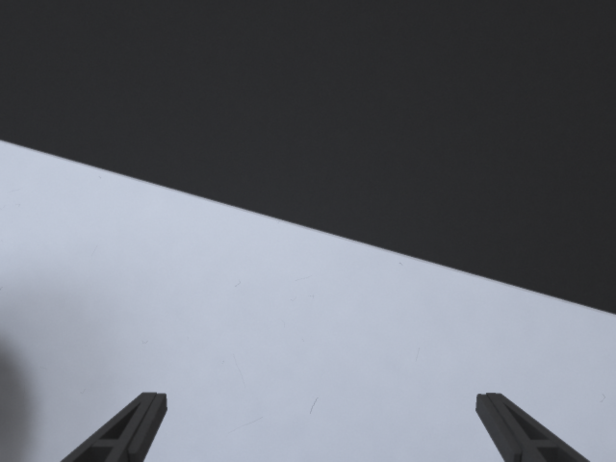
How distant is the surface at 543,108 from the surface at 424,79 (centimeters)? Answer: 30.5 centimeters or so.
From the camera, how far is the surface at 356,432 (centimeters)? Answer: The camera is 23.0 centimeters from the surface at 356,432.
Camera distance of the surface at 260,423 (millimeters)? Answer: Close to 235 millimeters.
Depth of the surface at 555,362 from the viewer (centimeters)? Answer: 23.6 centimeters, roughly.
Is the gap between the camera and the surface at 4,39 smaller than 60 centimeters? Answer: no
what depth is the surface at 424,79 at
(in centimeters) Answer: Depth: 140.6 centimeters.
